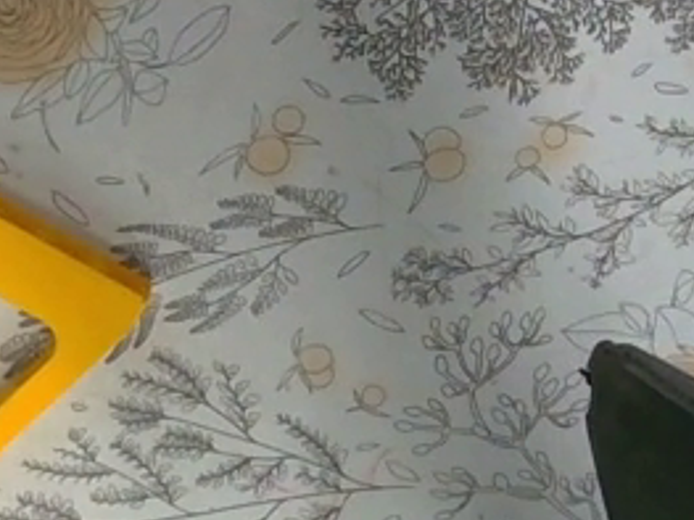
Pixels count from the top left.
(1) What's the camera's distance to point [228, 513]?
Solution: 33.7 centimeters.
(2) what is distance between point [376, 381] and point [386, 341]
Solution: 1.2 centimeters.
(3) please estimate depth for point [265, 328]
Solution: 32.1 centimeters.
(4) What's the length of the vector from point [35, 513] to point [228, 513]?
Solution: 5.7 centimeters.
